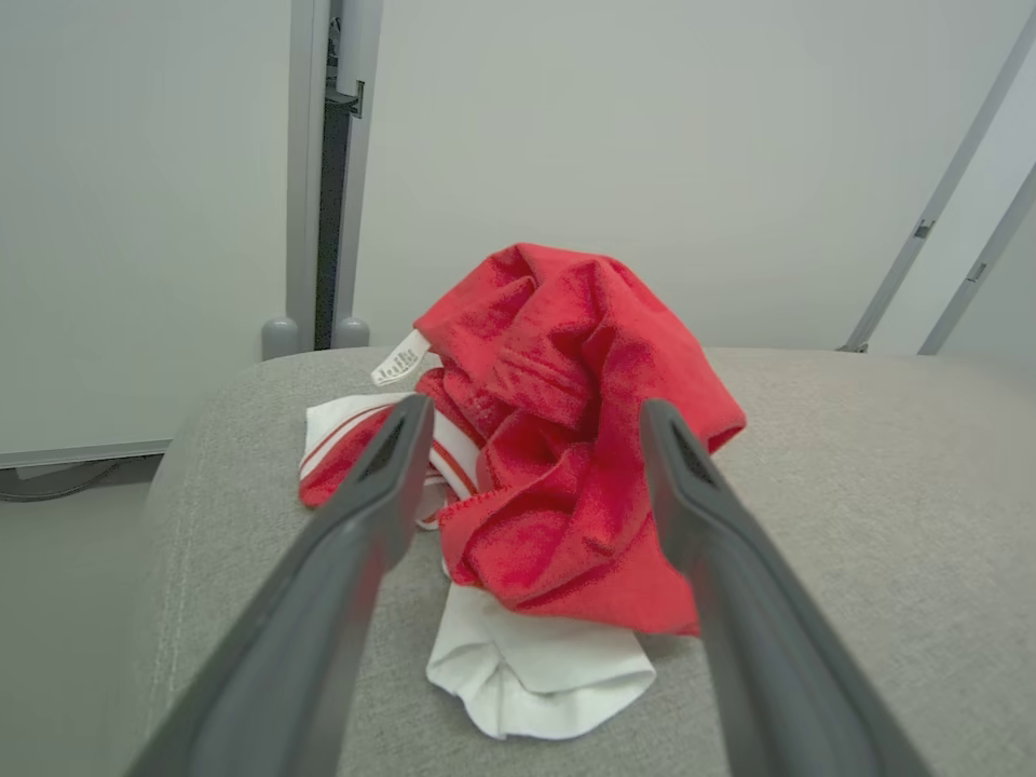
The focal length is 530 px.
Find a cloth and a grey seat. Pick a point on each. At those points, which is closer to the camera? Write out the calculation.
Cloth: at (562, 343), depth ~ 17.3 cm
Grey seat: at (1008, 548), depth ~ 29.7 cm
Compare the depths: 17.3 < 29.7
Closer to the camera: cloth
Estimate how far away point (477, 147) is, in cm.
58.4
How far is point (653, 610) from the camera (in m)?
0.162
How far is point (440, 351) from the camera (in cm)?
21.5
